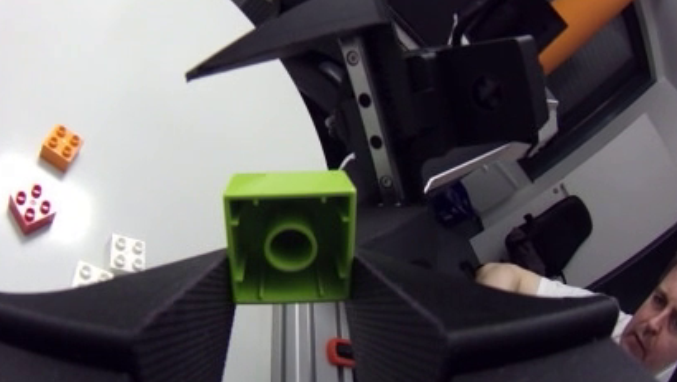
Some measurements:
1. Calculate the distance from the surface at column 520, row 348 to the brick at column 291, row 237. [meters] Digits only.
0.076
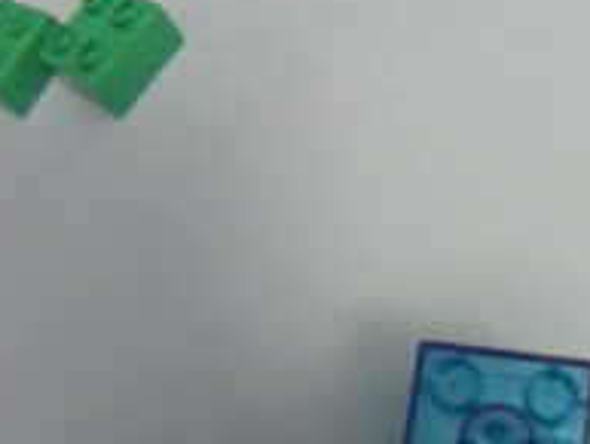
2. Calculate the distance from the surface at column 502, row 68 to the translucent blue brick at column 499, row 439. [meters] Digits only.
0.109
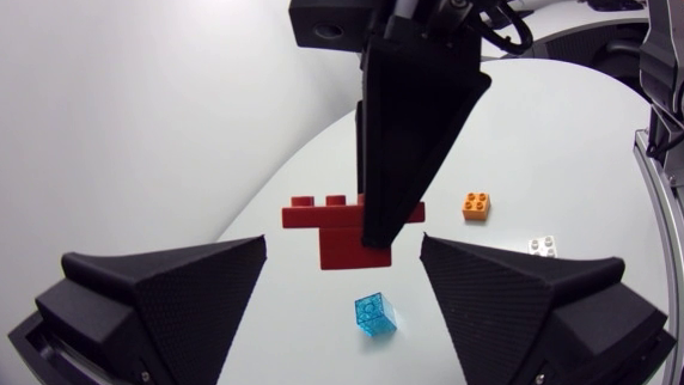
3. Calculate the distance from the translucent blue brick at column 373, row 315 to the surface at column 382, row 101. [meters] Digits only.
0.229
